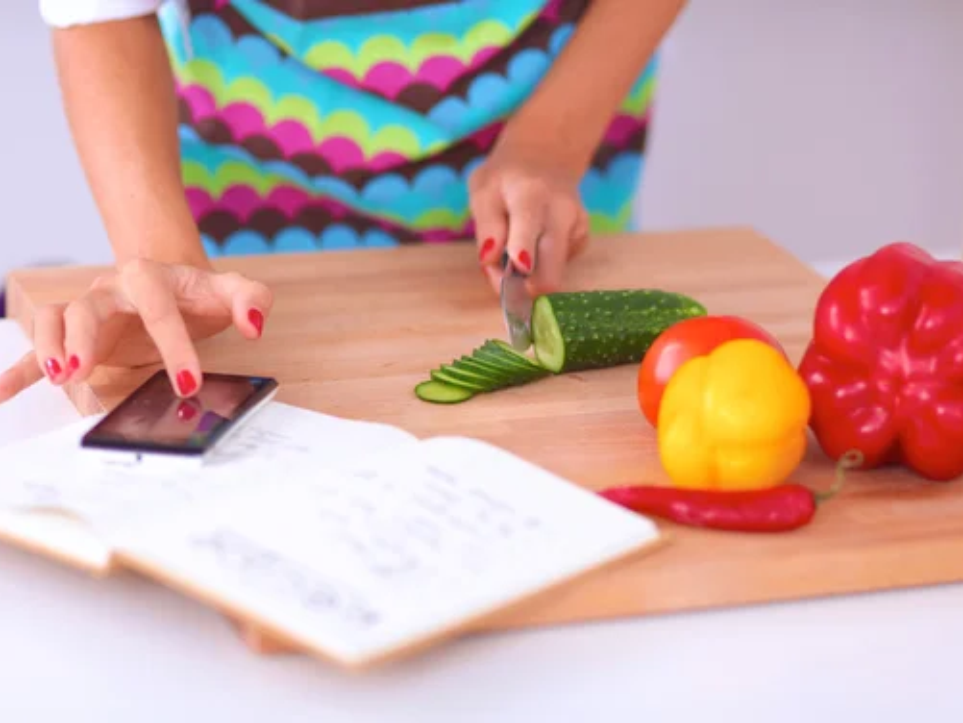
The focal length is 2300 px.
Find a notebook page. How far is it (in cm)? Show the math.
Position in the image: (391, 547)
Edge pixels: (133, 562), (648, 520)
Apparent size = √((648 − 133)² + (562 − 520)²) = 517 px
Actual size ≈ 17.0 cm
Distance = focal length × actual size ÷ apparent size = 2300 × 17.0 ÷ 517 = 75.6 cm
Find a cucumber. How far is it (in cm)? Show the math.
Position in the image: (566, 343)
Edge pixels: (416, 389), (692, 300)
Apparent size = √((692 − 416)² + (389 − 300)²) = 290 px
Actual size ≈ 12.2 cm
Distance = focal length × actual size ÷ apparent size = 2300 × 12.2 ÷ 290 = 96.8 cm
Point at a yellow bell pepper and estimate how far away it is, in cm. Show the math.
Position in the image: (733, 420)
Edge pixels: (669, 475), (792, 368)
Apparent size = √((792 − 669)² + (475 − 368)²) = 163 px
Actual size ≈ 5.8 cm
Distance = focal length × actual size ÷ apparent size = 2300 × 5.8 ÷ 163 = 81.8 cm
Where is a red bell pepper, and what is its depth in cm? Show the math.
Position in the image: (912, 364)
Edge pixels: (892, 245), (929, 477)
Apparent size = √((929 − 892)² + (477 − 245)²) = 235 px
Actual size ≈ 8.7 cm
Distance = focal length × actual size ÷ apparent size = 2300 × 8.7 ÷ 235 = 85.1 cm
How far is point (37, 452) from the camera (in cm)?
84.3
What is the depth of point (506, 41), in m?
1.186
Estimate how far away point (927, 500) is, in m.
0.840
